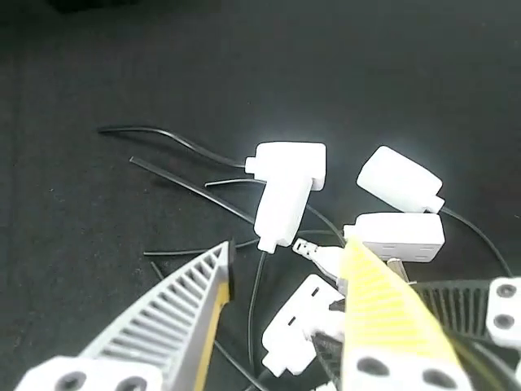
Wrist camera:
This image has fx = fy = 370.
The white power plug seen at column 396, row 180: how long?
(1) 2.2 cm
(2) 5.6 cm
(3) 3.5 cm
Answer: 2
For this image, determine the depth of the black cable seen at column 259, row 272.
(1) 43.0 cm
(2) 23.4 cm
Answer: 2
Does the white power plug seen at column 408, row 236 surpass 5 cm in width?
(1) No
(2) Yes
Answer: 1
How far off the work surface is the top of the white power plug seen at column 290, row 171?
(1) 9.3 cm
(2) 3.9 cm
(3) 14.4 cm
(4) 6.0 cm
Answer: 2
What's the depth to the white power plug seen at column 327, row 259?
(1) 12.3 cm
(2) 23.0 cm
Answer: 2
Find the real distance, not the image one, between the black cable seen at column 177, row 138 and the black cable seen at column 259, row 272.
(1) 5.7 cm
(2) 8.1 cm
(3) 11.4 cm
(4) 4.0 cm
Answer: 3
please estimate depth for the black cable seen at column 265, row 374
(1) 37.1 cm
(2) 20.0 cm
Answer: 2
